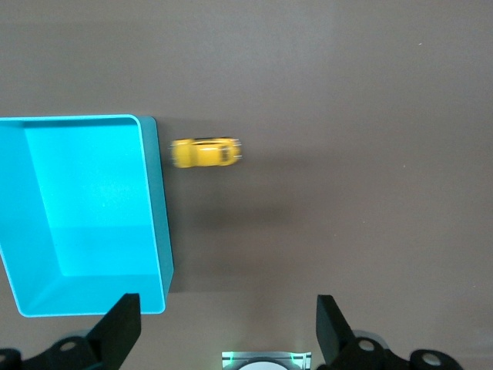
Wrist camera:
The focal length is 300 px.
alignment offset from the gripper axis to the yellow beetle car:
Left by 6.2 cm, up by 9.2 cm
gripper advance to level with the yellow beetle car:
31.0 cm
